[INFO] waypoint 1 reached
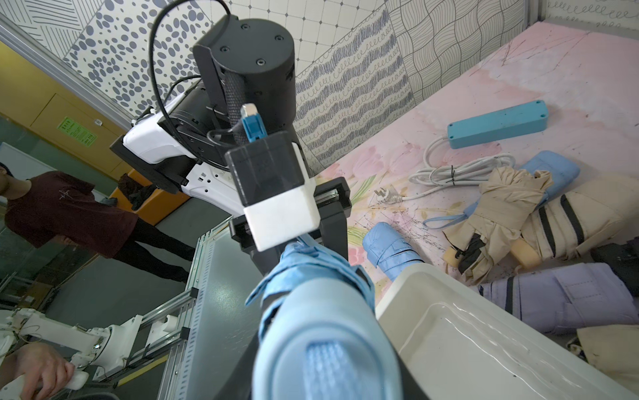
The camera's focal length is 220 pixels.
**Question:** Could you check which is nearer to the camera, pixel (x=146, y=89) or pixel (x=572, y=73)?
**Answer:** Pretty sure it's pixel (x=572, y=73).

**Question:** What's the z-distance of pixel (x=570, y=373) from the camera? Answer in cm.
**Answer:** Roughly 18.8 centimetres.

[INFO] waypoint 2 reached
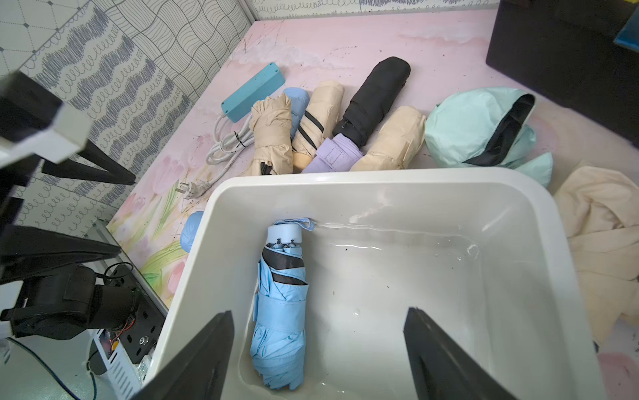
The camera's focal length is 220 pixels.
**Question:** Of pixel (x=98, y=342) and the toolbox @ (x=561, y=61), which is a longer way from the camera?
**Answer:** The more distant is pixel (x=98, y=342).

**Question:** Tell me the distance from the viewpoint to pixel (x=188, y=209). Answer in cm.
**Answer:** Looks like 47.9 centimetres.

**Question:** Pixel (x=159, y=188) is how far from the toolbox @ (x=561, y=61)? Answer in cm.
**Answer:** Around 74.2 centimetres, point to point.

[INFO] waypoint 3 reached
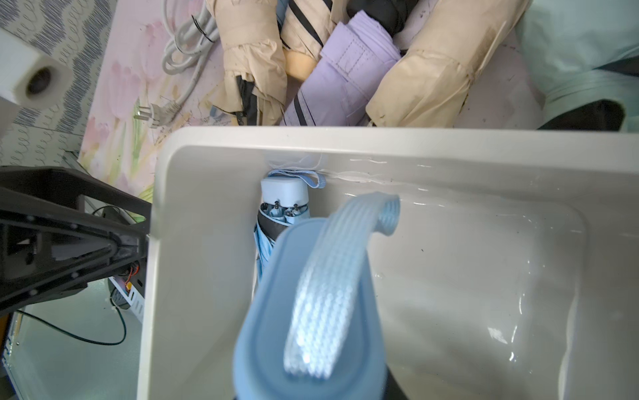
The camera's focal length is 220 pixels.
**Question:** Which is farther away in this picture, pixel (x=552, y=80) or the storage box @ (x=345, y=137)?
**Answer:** Pixel (x=552, y=80), by depth.

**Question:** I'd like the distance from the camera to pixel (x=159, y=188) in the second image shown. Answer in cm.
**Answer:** Somewhere near 54.8 centimetres.

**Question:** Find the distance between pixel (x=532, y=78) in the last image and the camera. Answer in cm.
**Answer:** The camera is 18.4 centimetres from pixel (x=532, y=78) in the last image.

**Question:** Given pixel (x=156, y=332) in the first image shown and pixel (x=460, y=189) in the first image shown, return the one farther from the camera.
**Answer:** Pixel (x=156, y=332) in the first image shown, by depth.

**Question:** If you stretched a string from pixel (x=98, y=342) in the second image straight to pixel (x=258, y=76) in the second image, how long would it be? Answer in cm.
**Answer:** Best guess: 58.6 centimetres.

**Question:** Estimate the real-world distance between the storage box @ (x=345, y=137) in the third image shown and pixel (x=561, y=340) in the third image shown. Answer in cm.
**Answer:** They're about 21.9 centimetres apart.

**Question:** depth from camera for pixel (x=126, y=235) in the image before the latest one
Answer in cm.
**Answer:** I'd say 51.8 centimetres.

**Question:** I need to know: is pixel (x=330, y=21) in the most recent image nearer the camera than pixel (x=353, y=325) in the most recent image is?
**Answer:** No

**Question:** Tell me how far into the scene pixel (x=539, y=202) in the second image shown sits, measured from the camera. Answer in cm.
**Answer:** Looks like 14.3 centimetres.

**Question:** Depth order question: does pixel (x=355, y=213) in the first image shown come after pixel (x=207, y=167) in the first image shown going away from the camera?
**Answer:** Yes

